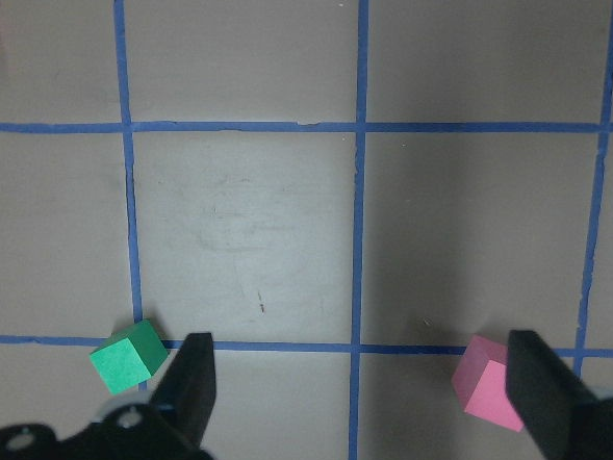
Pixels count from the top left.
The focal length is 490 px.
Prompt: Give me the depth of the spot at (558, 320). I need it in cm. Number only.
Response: 51.1

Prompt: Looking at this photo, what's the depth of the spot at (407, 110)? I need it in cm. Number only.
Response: 48.1

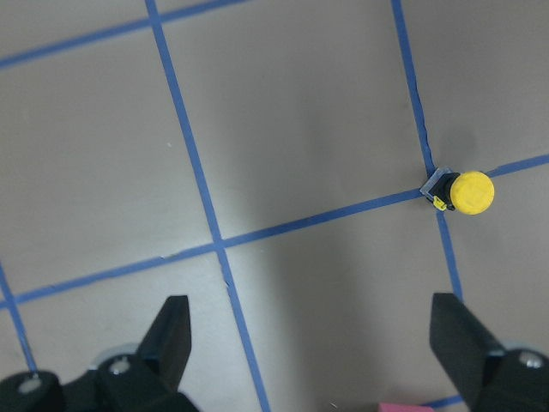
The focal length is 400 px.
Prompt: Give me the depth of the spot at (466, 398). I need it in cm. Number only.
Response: 11.6

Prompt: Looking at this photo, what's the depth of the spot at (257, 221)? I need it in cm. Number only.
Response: 43.2

